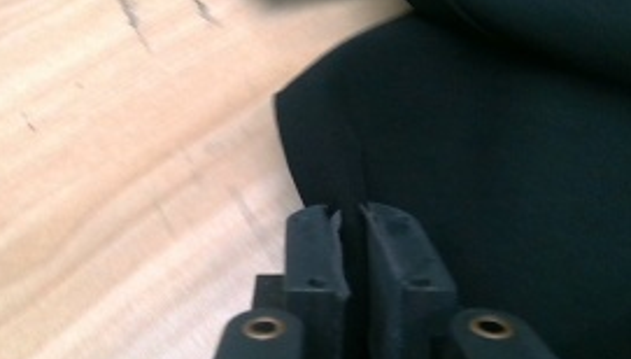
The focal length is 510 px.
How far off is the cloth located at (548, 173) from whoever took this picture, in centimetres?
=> 11.3 cm
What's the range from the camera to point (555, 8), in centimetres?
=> 12.8 cm
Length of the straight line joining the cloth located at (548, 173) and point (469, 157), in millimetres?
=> 18 mm
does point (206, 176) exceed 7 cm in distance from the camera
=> Yes
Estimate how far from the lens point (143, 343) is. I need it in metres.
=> 0.114 m
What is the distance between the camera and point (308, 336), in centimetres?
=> 7.5 cm
